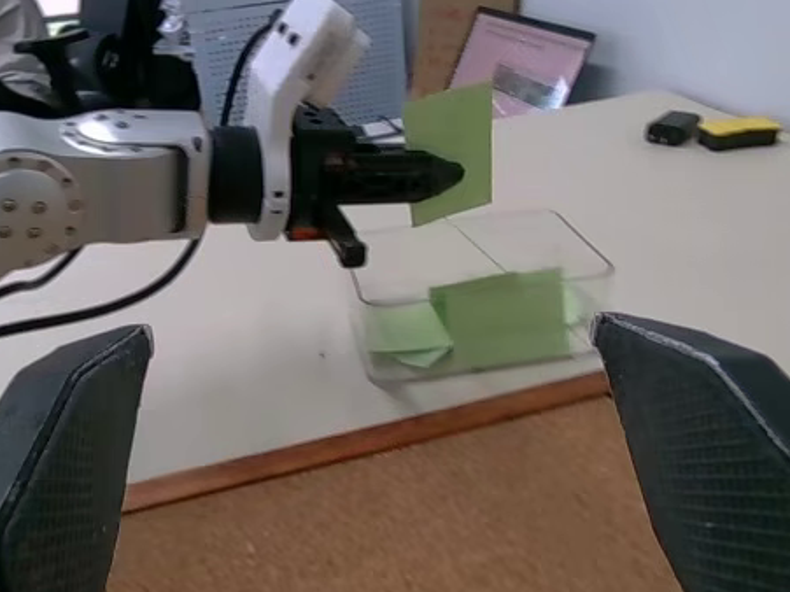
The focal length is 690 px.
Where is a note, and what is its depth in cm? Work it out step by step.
Location: (505, 321)
Edges: (445, 328), (565, 311)
Size in the image = √((565 − 445)² + (328 − 311)²) = 121 px
Physical size ≈ 6.9 cm
Distance = focal length × physical size ÷ size in the image = 690 × 6.9 ÷ 121 = 39.3 cm
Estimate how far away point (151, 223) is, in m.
0.320
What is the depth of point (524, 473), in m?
0.318
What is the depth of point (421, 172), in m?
0.369
